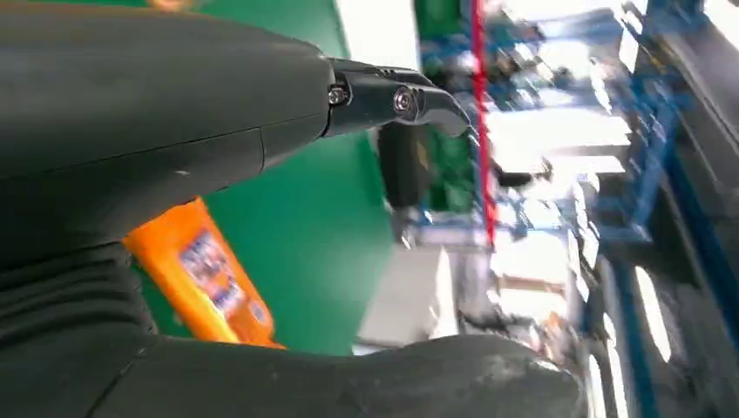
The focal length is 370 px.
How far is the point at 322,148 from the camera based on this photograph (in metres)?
0.783

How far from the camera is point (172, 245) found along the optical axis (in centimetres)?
35.9

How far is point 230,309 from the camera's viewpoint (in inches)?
16.00
